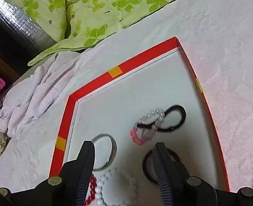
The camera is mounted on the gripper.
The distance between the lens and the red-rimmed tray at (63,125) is 0.364 meters.
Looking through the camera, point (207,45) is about 0.294 meters away.
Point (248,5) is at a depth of 0.284 meters.
